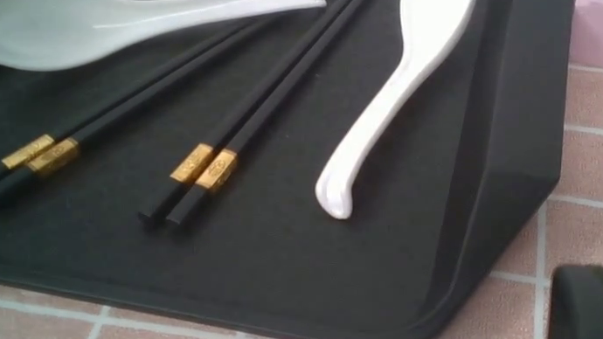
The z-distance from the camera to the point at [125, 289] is 28.8 cm.
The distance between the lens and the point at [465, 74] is 35.5 cm.
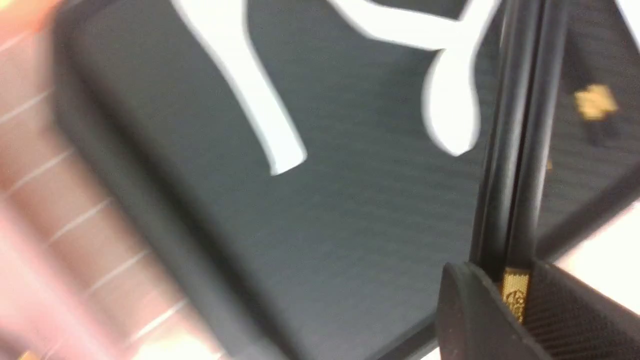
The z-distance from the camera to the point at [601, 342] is 8.5 cm.
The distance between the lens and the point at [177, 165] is 28.8 cm.
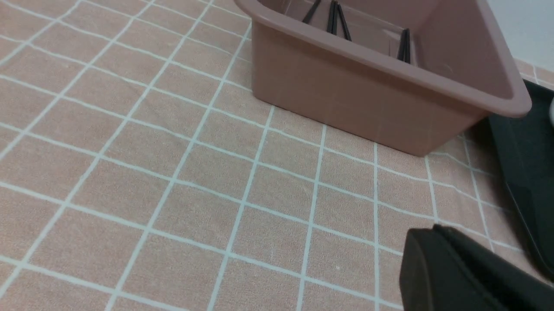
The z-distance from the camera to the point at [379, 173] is 31.4 cm.
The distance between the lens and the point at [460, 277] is 9.1 cm.
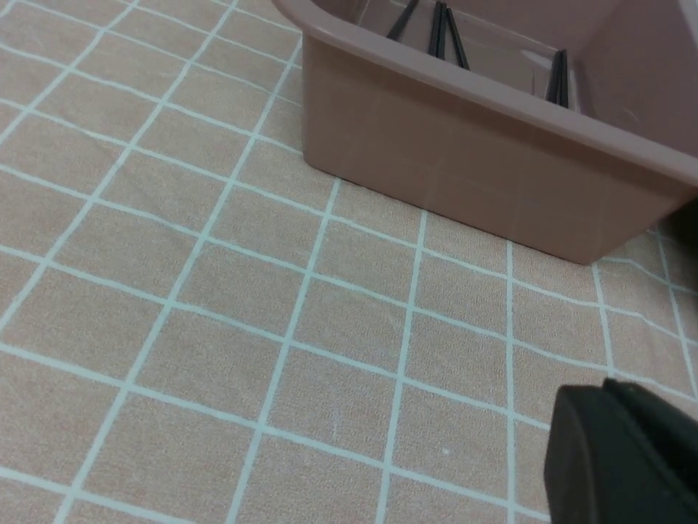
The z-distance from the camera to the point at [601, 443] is 9.6 cm.
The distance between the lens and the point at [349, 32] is 25.3 cm.
